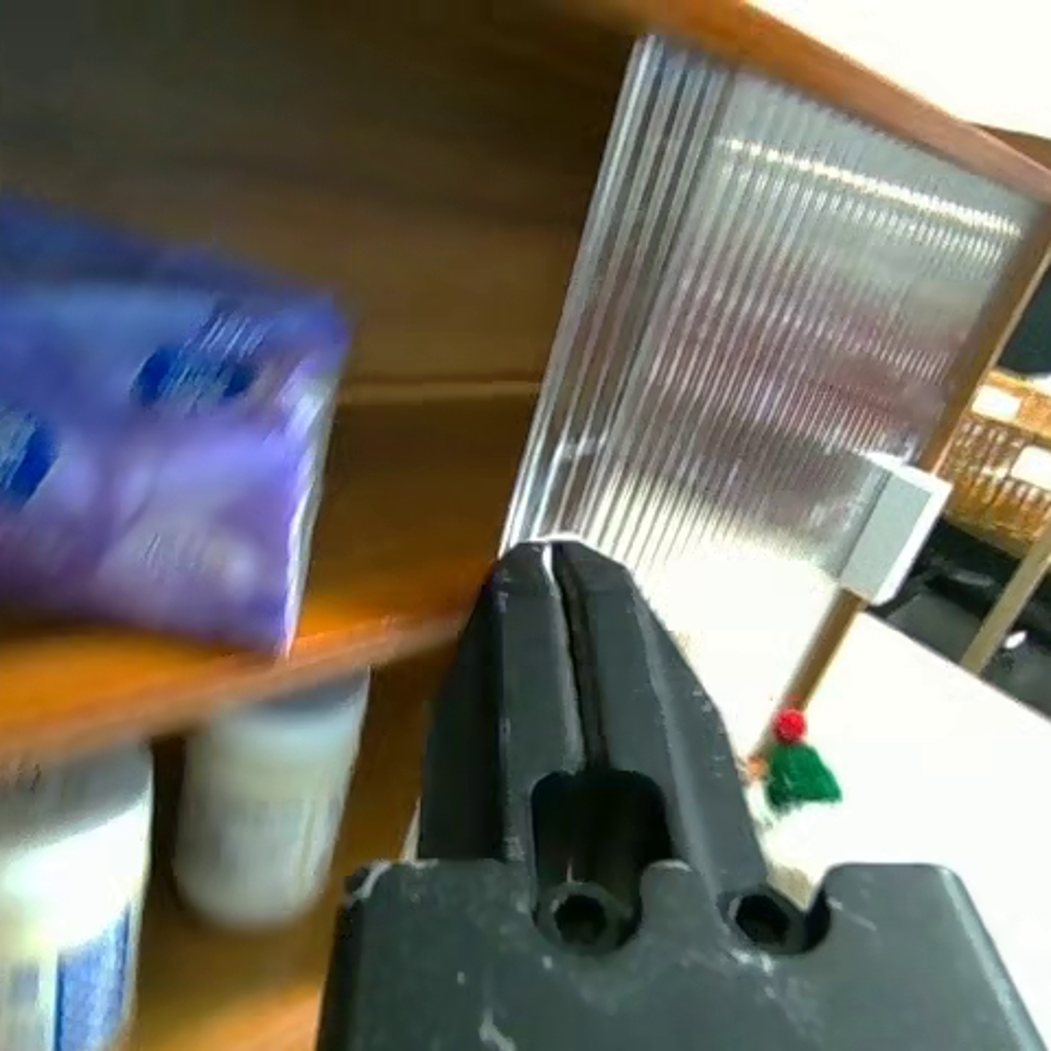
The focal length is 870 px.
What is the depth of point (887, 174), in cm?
23.2
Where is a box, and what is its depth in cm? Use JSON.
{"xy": [55, 463], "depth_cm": 15.3}
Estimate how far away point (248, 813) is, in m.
0.25
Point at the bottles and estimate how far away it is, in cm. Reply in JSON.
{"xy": [263, 787], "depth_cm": 24.8}
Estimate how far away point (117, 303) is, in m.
0.18
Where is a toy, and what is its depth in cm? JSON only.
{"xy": [793, 769], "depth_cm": 33.1}
